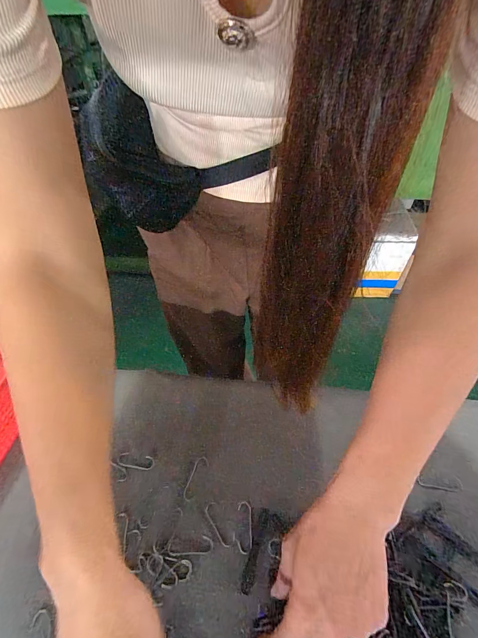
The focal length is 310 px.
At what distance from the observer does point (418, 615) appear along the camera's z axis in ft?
0.871

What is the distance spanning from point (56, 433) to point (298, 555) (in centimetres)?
19.5

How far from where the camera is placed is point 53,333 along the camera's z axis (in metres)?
0.224

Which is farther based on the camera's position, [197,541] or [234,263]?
[234,263]

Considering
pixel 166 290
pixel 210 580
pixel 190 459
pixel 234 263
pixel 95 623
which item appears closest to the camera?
pixel 95 623

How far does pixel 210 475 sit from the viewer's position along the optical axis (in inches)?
13.61

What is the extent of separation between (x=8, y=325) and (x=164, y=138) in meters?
0.252

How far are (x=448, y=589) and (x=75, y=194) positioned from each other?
45.1cm

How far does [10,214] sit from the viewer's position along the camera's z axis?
7.84 inches

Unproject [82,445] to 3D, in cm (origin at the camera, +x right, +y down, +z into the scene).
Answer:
(-10.6, 8.6, 21.4)

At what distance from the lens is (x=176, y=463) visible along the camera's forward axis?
355 millimetres

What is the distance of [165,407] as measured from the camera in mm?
399

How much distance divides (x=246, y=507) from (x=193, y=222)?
0.344 meters

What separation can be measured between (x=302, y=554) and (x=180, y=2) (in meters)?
0.356

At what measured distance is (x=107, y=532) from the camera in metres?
0.207

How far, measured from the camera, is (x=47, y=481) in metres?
0.204

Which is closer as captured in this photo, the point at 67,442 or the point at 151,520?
the point at 67,442

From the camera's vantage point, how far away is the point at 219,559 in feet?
0.983

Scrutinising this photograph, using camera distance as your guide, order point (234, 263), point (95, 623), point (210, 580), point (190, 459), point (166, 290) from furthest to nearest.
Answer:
point (166, 290)
point (234, 263)
point (190, 459)
point (210, 580)
point (95, 623)

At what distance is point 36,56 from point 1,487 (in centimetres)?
40.1

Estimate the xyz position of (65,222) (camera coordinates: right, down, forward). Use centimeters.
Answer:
(-12.4, -6.8, 22.4)

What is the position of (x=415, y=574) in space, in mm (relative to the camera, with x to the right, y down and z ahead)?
(161, 232, 286)

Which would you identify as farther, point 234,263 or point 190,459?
point 234,263
